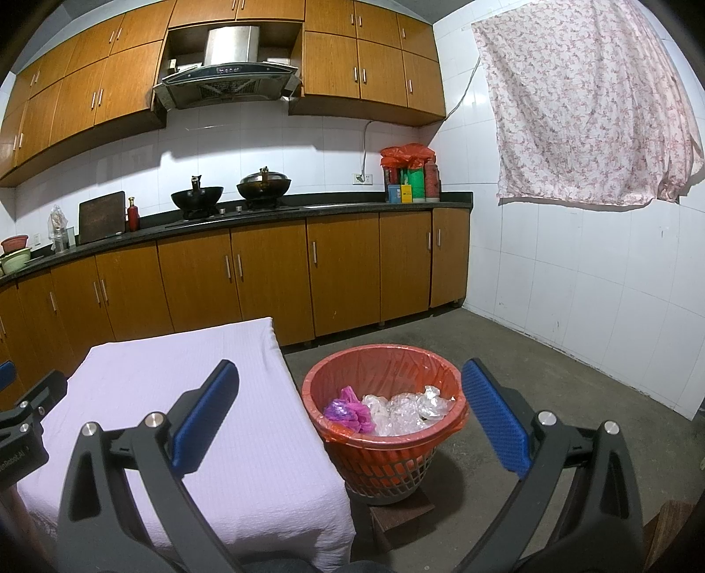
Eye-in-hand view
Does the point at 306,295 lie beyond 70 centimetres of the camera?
yes
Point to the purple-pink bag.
348,410
